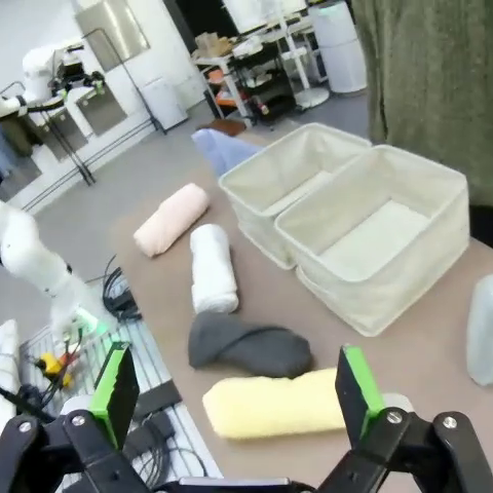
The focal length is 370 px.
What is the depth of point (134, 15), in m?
3.58
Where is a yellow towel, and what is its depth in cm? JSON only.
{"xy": [256, 406], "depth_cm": 48.0}
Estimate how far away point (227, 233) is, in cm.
89.3
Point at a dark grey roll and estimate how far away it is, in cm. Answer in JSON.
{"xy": [272, 351], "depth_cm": 54.5}
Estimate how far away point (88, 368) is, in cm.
95.9
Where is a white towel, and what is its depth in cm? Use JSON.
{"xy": [213, 276], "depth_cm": 69.9}
